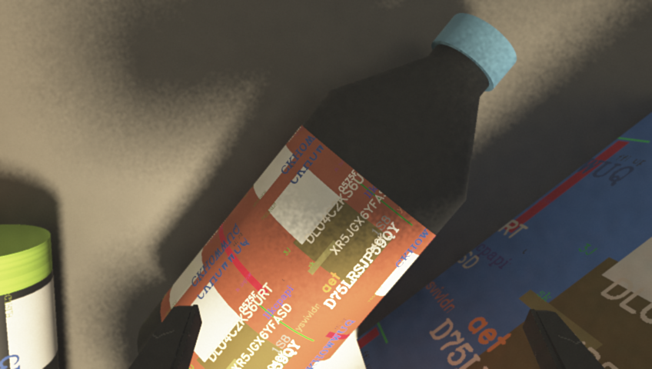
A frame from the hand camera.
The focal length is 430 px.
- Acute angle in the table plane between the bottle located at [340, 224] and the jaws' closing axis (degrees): 51
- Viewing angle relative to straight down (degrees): 13
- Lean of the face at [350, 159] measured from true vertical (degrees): 61
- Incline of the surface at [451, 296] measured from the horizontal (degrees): 90
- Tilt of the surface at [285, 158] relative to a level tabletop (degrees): 72
